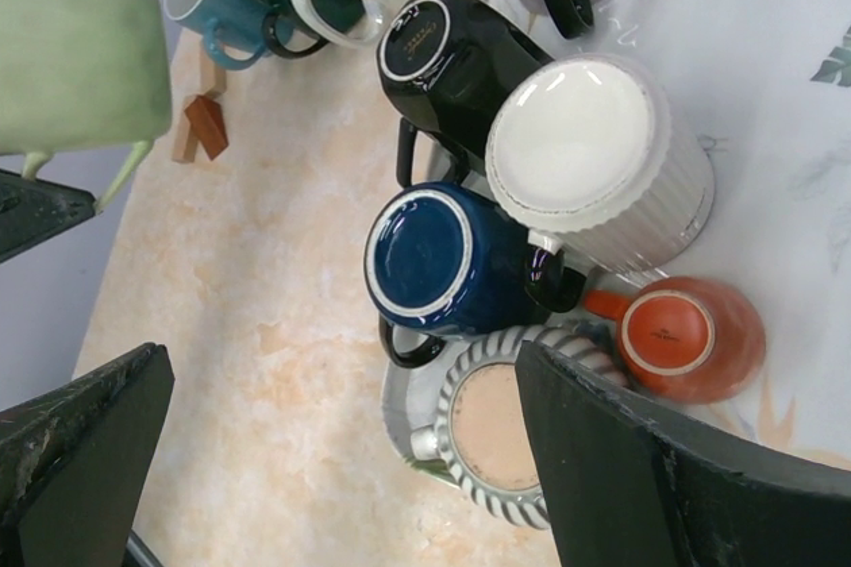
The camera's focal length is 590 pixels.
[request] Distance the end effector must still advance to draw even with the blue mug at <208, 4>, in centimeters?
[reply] About 41.8 centimeters
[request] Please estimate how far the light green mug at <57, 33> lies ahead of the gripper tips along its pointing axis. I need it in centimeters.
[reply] About 17.5 centimeters
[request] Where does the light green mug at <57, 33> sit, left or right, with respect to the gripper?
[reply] Left
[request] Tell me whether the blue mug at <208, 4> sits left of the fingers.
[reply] Yes
